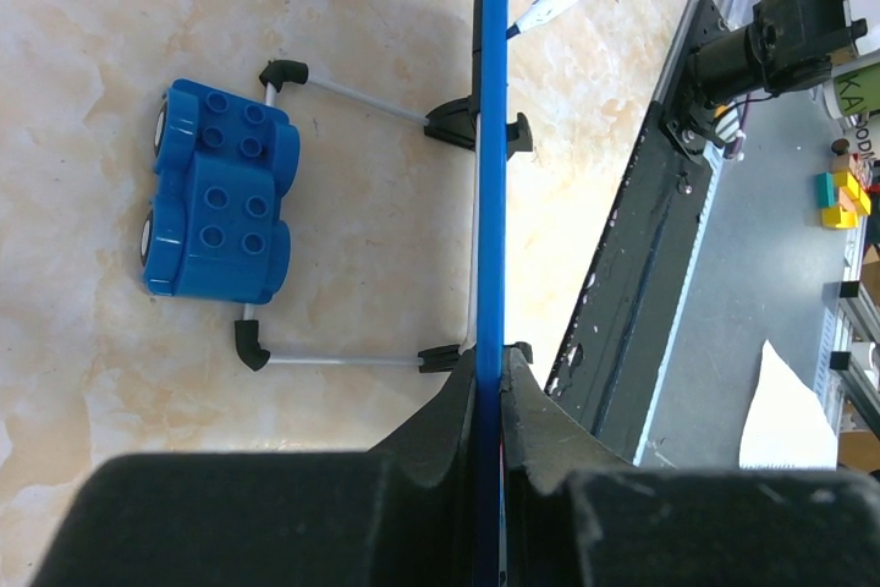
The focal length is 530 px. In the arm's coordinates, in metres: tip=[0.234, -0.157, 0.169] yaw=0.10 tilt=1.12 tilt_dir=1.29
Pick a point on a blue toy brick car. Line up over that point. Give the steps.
Blue toy brick car: pixel (214, 237)
Spot straight below the gripper: (304, 359)
Offset right in the image ≈ -0.052 m
Offset up in the image ≈ 0.049 m
Image right, in the arm's axes = (cos(yaw), sin(yaw)) = (cos(0.10), sin(0.10)) = (0.995, 0.100)
Image up, in the arm's axes = (-sin(yaw), cos(yaw)) = (-0.100, 0.995)
Move = offset right × image right + offset up × image up = -0.052 × (0.995, 0.100) + 0.049 × (-0.100, 0.995) = (-0.057, 0.044) m
Goal = tip + move = (0.234, -0.157) + (-0.057, 0.044) = (0.177, -0.113) m
Length of the move = √((-0.057)² + 0.044²) = 0.072 m
Already lined up (within 0.02 m)? 0.072 ≥ 0.02, so no
